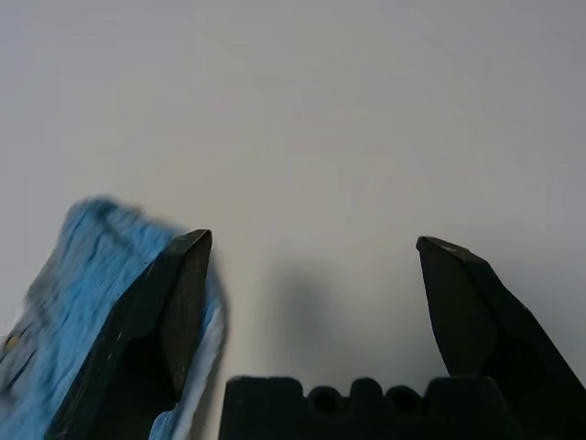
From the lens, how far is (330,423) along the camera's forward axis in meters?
0.060

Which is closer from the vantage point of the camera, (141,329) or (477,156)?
(141,329)

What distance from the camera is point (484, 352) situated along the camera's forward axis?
8.5 centimetres

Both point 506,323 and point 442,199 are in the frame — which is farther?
point 442,199

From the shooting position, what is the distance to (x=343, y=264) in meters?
0.168

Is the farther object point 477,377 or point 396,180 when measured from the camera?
point 396,180

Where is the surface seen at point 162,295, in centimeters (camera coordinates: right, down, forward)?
(-2.7, 1.7, 7.9)

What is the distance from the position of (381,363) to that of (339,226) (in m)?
0.064

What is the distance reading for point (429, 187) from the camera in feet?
0.583

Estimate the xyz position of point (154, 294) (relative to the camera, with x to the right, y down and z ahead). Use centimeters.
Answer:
(-2.9, 1.7, 7.9)

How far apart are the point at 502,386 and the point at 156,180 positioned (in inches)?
7.42

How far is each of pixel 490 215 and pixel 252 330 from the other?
0.122 metres

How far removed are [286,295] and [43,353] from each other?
0.119 m

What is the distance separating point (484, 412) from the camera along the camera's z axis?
0.202 ft

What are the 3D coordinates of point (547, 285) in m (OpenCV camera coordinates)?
(0.109, 0.028, 0.150)

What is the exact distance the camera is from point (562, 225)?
0.524 ft

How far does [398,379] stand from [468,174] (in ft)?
0.337

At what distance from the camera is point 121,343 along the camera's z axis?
6.7 centimetres

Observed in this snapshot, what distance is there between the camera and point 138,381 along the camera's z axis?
7.1cm

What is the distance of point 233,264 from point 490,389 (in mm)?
130

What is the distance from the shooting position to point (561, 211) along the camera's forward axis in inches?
6.39
